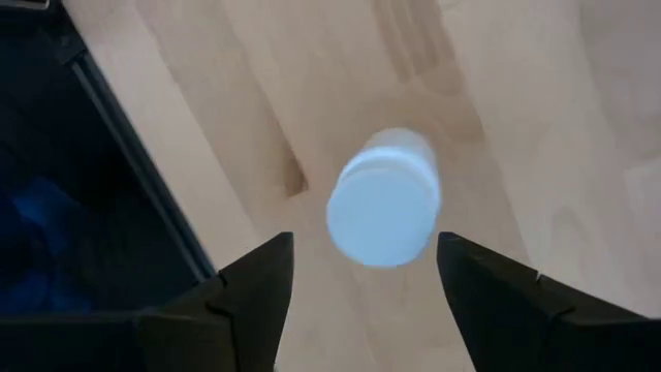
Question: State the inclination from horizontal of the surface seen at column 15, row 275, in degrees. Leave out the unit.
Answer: 34

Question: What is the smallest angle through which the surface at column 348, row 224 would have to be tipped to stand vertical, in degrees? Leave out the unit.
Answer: 85

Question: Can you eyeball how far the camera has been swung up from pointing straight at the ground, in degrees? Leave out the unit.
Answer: 24

